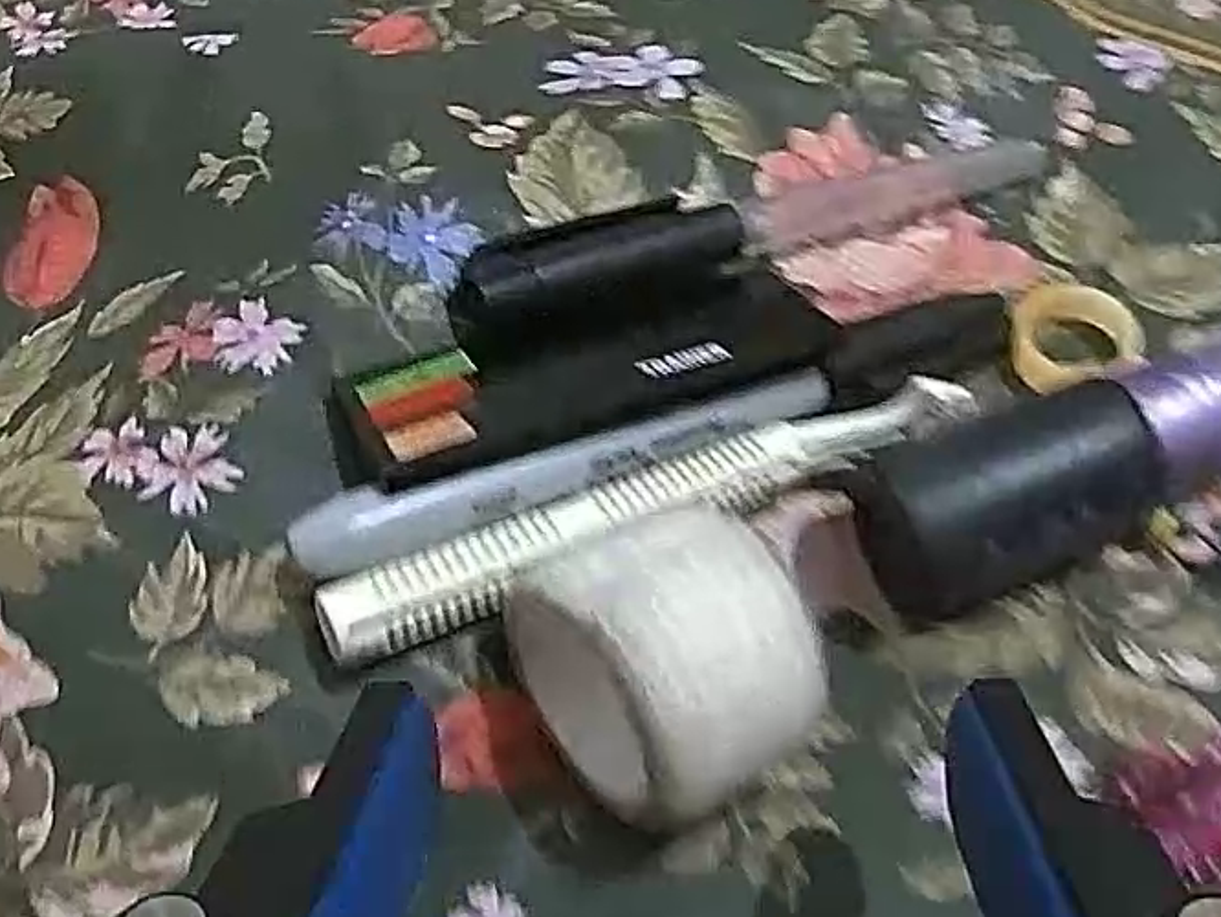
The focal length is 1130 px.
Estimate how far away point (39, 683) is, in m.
0.13
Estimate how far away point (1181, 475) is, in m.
0.16
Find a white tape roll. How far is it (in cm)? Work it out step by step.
Pixel: (662, 668)
Edge pixels: (609, 531), (742, 799)
Size in pixels = √((742 - 609)² + (799 - 531)²) = 299 px
Real size ≈ 3.5 cm
Distance = focal length × real size / size in pixels = 1130 × 3.5 / 299 = 13.2 cm
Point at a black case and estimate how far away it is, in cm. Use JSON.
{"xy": [648, 334], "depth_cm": 17.0}
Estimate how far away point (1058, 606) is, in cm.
16.6
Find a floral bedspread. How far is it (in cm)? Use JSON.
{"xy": [103, 266], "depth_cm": 18.2}
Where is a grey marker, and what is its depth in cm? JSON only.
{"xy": [512, 488], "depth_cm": 14.7}
